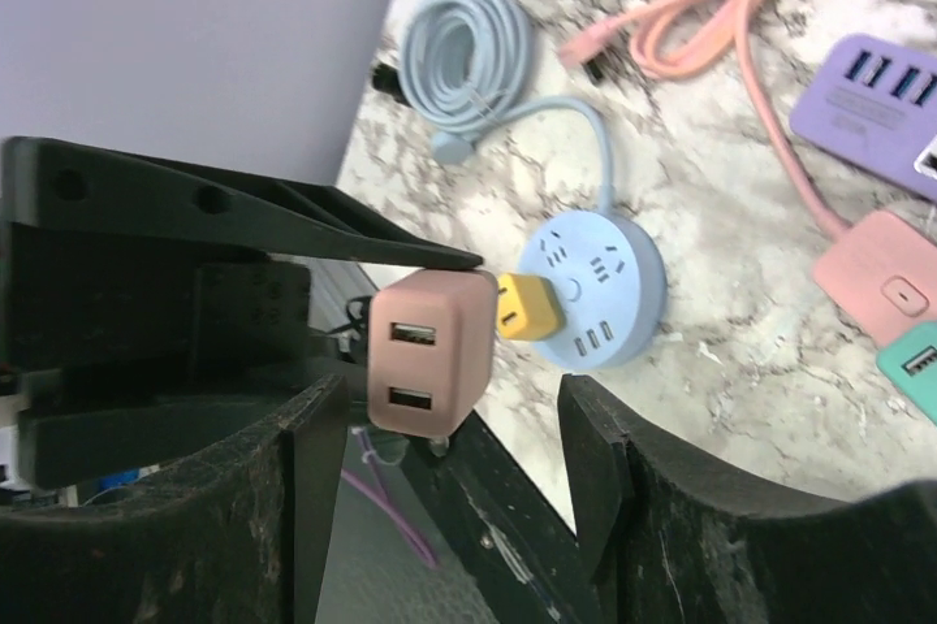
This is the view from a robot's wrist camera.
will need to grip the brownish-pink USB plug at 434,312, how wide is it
Best guess: 3.8cm.
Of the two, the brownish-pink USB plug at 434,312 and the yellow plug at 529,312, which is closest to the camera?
Going with the brownish-pink USB plug.
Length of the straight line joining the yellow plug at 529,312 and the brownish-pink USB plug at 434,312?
~21.5cm
